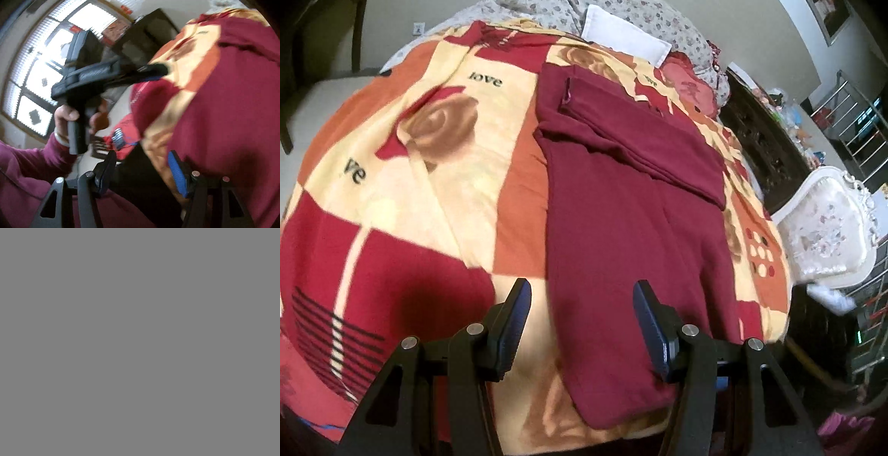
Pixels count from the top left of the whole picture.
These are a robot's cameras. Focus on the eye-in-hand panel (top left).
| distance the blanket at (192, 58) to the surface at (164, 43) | 224.0 cm |
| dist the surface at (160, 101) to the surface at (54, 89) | 21.5 cm |
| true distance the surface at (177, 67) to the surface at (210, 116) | 18.0 cm |
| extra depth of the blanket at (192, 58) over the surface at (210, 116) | 10.2 cm |
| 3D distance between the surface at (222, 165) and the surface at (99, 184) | 13.0 cm |
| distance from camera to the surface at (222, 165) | 8.8 cm |
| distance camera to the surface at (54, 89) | 11.6 cm |
